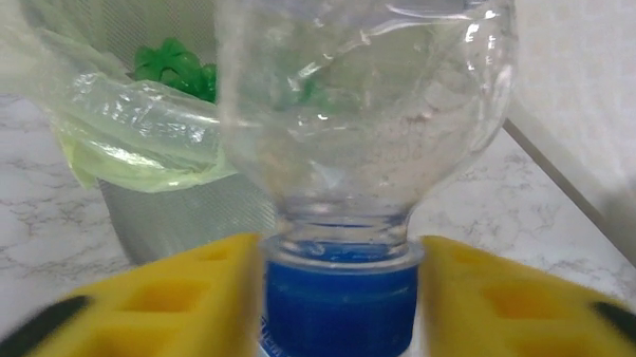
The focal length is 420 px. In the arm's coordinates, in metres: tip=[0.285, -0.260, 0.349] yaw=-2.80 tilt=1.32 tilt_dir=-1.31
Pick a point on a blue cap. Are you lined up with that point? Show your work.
Blue cap: at (338, 309)
Spot straight below the gripper: (340, 257)
Error right in the picture ≈ -0.006 m
Error up in the picture ≈ -0.019 m
Picture right, in the arm's axes = (cos(yaw), sin(yaw)) = (cos(-2.80), sin(-2.80)) = (-0.942, -0.335)
Picture up, in the arm's axes = (-sin(yaw), cos(yaw)) = (0.335, -0.942)
Move = error right * picture right + error up * picture up = -0.006 * (-0.942, -0.335) + (-0.019) * (0.335, -0.942) = (-0.001, 0.020) m
Goal = tip + move = (0.285, -0.260) + (-0.001, 0.020) = (0.284, -0.240) m
Distance to move = sqrt((-0.001)^2 + 0.020^2) = 0.02002 m
Lined up (within 0.02 m)? 0.02002 >= 0.02, so no
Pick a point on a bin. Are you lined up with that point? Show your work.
Bin: at (137, 125)
Spot straight below the gripper: (340, 257)
Error right in the picture ≈ -0.077 m
Error up in the picture ≈ 0.087 m
Picture right, in the arm's axes = (cos(yaw), sin(yaw)) = (cos(-2.80), sin(-2.80)) = (-0.942, -0.335)
Picture up, in the arm's axes = (-sin(yaw), cos(yaw)) = (0.335, -0.942)
Move = error right * picture right + error up * picture up = -0.077 * (-0.942, -0.335) + 0.087 * (0.335, -0.942) = (0.102, -0.056) m
Goal = tip + move = (0.285, -0.260) + (0.102, -0.056) = (0.387, -0.316) m
Distance to move = sqrt(0.102^2 + (-0.056)^2) = 0.116 m
Lined up (within 0.02 m)? 0.116 >= 0.02, so no
